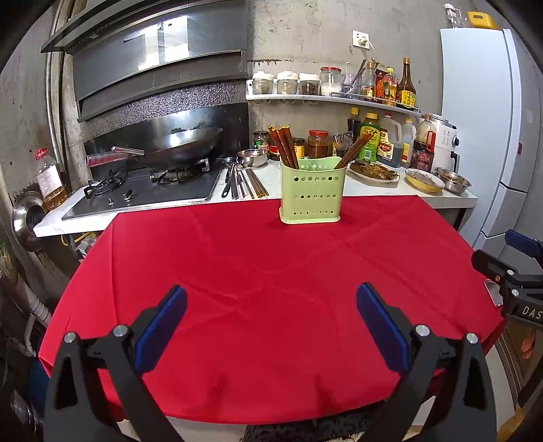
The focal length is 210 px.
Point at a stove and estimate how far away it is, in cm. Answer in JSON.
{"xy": [146, 187], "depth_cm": 67.1}
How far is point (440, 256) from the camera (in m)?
0.35
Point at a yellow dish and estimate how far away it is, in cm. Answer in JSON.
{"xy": [411, 174], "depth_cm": 66.6}
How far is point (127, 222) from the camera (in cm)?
49.1
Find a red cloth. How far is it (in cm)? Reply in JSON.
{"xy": [272, 341], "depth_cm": 24.9}
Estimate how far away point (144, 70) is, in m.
0.57
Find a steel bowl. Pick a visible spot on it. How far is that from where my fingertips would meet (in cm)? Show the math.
Where the fingertips would meet: at (270, 283), depth ≈ 13.1 cm
Steel bowl: at (251, 158), depth ≈ 77.6 cm
Ahead = object depth - fingertip depth = 77.6 - 13.1 = 64.5 cm
Right of the fingertips ≈ -7.4 cm
Down from the fingertips ≈ -30.5 cm
Total distance = √(ahead² + right² + down²) = √(64.5² + (-7.4)² + (-30.5)²) = 71.7 cm
